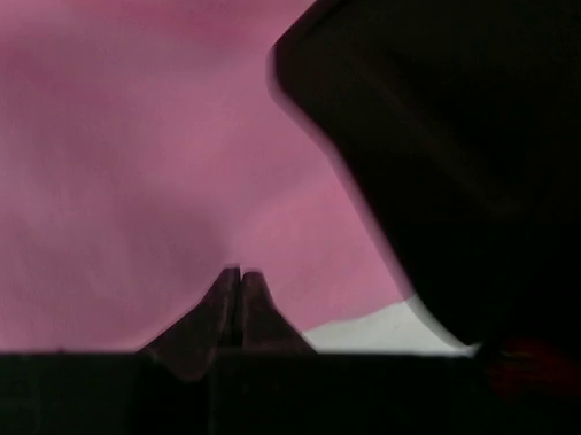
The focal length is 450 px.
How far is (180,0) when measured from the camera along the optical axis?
159 mm

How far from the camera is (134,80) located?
0.527ft

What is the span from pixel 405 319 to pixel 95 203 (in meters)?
0.179

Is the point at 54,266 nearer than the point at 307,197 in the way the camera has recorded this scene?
Yes

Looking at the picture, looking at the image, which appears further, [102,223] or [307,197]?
[307,197]

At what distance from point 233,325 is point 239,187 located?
10.5 centimetres

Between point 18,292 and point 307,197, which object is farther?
point 307,197

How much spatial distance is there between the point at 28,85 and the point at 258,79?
83 mm

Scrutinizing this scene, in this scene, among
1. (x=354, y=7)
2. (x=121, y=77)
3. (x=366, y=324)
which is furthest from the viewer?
(x=366, y=324)

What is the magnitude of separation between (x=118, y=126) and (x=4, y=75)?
0.040 meters

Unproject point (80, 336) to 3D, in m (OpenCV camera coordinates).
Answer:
(-0.085, 0.049, 0.177)

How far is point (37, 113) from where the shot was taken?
150 mm

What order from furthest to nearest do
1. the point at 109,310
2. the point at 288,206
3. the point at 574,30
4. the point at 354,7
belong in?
the point at 288,206, the point at 109,310, the point at 354,7, the point at 574,30

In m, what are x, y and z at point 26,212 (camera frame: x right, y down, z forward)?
(-0.096, -0.002, 0.158)

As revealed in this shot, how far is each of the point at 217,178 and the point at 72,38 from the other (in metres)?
0.073

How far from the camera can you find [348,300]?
0.237m

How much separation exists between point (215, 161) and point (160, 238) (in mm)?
39

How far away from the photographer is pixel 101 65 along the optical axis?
0.507 ft

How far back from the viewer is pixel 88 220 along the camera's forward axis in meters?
0.169

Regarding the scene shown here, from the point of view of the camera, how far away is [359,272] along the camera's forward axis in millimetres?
234

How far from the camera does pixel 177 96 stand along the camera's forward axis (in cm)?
16.9

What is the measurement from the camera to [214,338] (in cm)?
8.5

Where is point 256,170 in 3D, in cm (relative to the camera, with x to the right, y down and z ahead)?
(-1.5, -2.0, 19.2)
